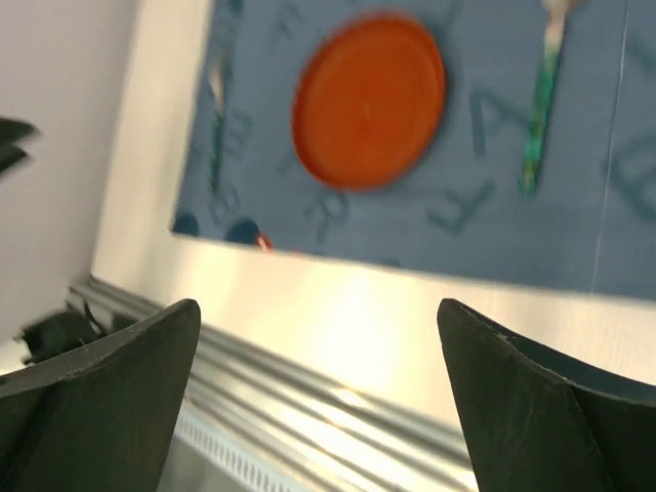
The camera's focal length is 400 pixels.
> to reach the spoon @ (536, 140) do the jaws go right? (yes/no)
Yes.
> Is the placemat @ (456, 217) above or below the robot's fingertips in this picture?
In the picture, the placemat @ (456, 217) is above the robot's fingertips.
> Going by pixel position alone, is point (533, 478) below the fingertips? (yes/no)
Yes.
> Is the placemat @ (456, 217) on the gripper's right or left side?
With respect to the fingers, the placemat @ (456, 217) is located on the right.
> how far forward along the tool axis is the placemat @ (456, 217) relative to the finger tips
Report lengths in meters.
Measured along the approach axis, the fingertips are short of the placemat @ (456, 217) by 0.163 m.
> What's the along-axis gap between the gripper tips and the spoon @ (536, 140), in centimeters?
The forward distance from the fingertips along the approach axis to the spoon @ (536, 140) is 18.4 cm.
